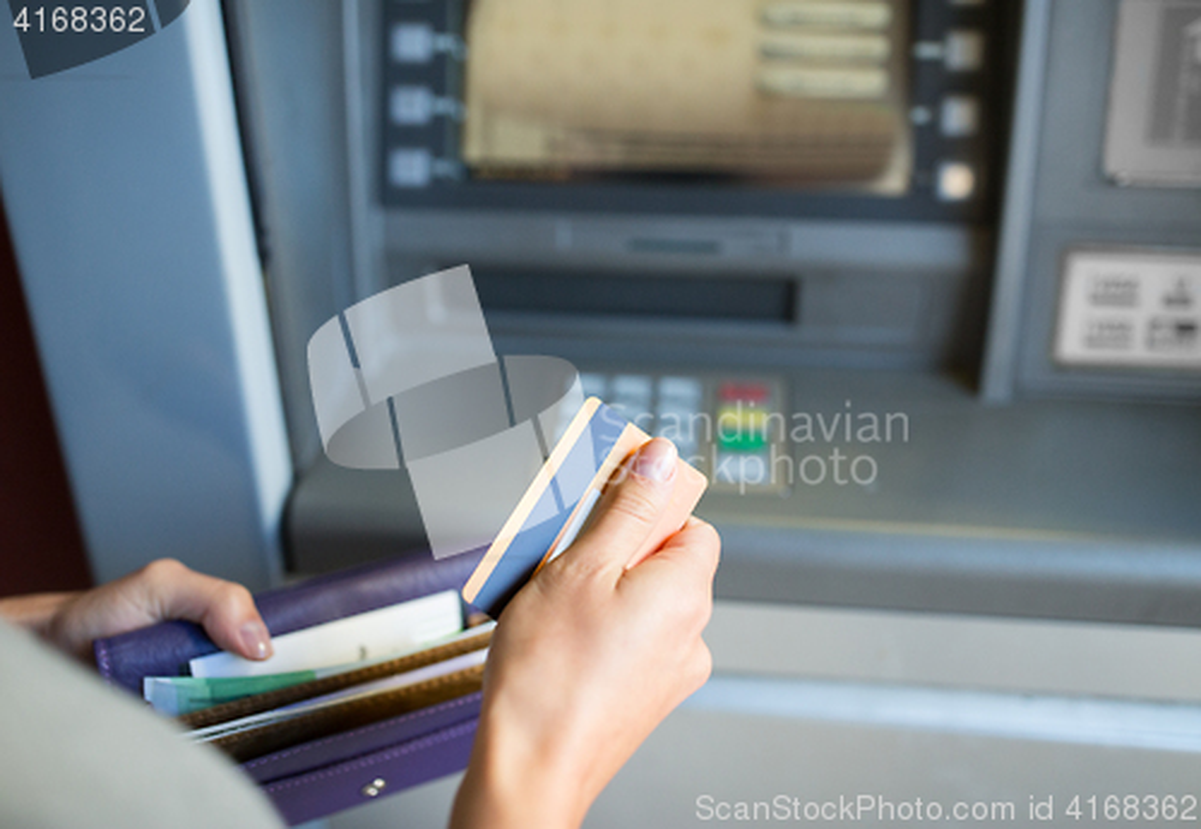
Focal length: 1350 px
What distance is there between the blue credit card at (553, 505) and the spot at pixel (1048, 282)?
31.6 cm

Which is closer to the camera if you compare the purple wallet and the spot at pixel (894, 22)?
the purple wallet

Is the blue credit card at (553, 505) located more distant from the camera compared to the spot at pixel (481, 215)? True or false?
false

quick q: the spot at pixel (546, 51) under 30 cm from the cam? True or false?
false

